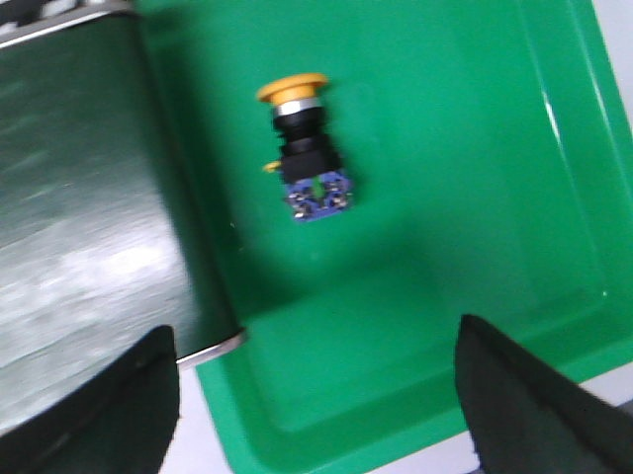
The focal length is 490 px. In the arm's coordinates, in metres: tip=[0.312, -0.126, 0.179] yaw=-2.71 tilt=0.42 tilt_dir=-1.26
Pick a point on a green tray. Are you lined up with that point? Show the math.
Green tray: at (480, 130)
Spot straight below the gripper: (308, 297)
Gap right in the image ≈ 0.103 m
Gap up in the image ≈ 0.095 m
Image right, in the arm's axes = (cos(yaw), sin(yaw)) = (cos(-2.71), sin(-2.71)) = (-0.908, -0.418)
Image up, in the arm's axes = (-sin(yaw), cos(yaw)) = (0.418, -0.908)
Move = gap right × image right + gap up × image up = 0.103 × (-0.908, -0.418) + 0.095 × (0.418, -0.908) = (-0.054, -0.129) m
Target = tip + move = (0.312, -0.126) + (-0.054, -0.129) = (0.258, -0.255) m
Distance to move = √((-0.054)² + (-0.129)²) = 0.140 m
Lined up (within 0.02 m)? 0.140 ≥ 0.02, so no
